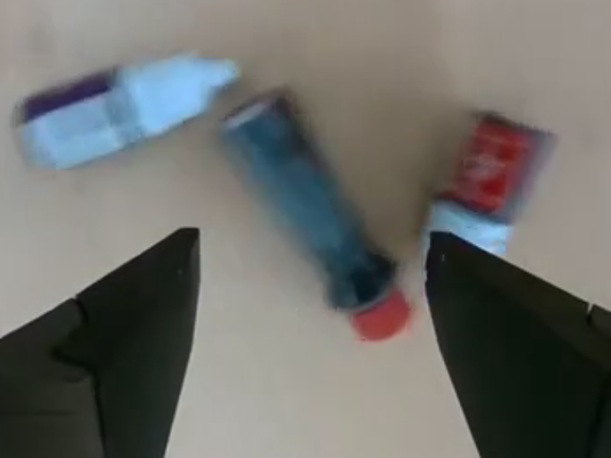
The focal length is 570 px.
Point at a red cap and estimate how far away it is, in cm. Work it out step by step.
Pixel: (383, 318)
Opposite edges: (358, 335), (407, 305)
Apparent size = sqrt((407 - 358)**2 + (335 - 305)**2) = 57 px
Real size ~ 1.5 cm
Distance from the camera = focal length * real size / apparent size = 570 * 1.5 / 57 = 15.0 cm
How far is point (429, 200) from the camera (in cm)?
15.1
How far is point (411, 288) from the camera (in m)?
0.155
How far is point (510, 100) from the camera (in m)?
0.146
